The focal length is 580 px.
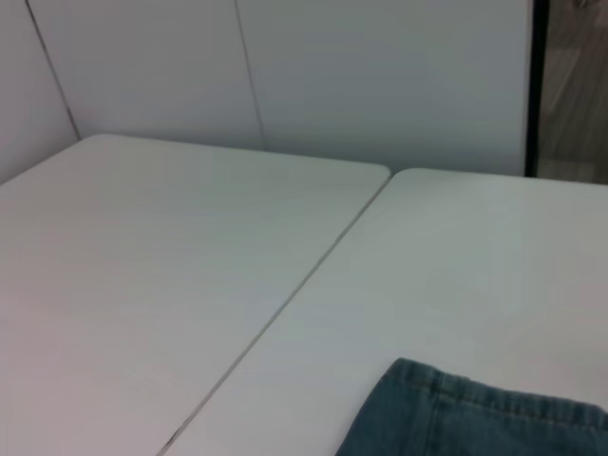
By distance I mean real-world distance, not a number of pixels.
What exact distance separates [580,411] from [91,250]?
0.576m

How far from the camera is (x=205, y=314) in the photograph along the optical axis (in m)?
0.593

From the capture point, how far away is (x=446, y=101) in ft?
2.514

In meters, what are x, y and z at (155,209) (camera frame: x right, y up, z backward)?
(-0.198, 0.030, -0.807)

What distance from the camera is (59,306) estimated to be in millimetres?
647

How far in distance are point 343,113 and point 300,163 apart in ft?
0.314

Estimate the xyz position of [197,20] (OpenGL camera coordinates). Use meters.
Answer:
(-0.150, 0.315, -0.873)

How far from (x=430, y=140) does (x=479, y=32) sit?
0.156 meters

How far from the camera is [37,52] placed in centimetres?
101.4

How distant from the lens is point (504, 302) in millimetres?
537

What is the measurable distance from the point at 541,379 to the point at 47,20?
0.950 metres

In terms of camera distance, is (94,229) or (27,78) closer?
(94,229)

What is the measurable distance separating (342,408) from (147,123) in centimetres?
72.3

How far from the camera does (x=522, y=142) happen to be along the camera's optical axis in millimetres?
753

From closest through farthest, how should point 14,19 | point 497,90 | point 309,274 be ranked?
point 309,274, point 497,90, point 14,19

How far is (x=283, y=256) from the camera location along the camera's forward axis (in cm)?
65.9

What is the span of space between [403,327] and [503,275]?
0.389ft

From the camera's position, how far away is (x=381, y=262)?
0.619 m

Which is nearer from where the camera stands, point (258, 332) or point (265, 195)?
point (258, 332)

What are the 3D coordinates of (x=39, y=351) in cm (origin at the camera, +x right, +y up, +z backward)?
(-25.9, -12.1, -58.7)

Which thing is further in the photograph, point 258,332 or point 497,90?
point 497,90

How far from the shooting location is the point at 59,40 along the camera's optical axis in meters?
1.013

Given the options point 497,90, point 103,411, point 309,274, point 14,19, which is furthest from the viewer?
point 14,19
